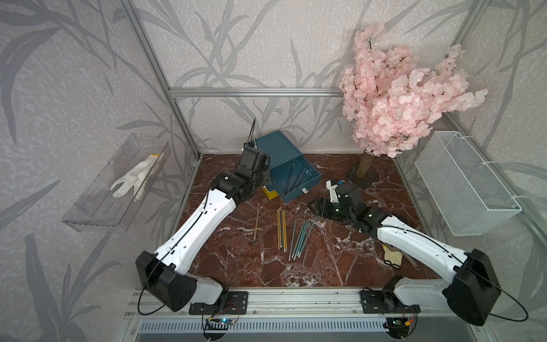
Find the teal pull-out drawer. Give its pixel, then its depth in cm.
(292, 177), 92.5 cm
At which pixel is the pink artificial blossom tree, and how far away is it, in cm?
(391, 101), 62.2 cm
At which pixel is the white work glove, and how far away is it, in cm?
(137, 177), 64.8 cm
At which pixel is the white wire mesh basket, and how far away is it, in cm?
(473, 203), 62.2 cm
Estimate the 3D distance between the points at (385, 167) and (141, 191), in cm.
113.2
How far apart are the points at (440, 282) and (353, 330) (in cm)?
35.6
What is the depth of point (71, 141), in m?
0.556
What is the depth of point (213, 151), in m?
1.260
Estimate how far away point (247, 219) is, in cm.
96.6
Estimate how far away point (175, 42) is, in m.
0.821
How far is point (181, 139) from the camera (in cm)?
111.4
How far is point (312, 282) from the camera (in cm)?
79.9
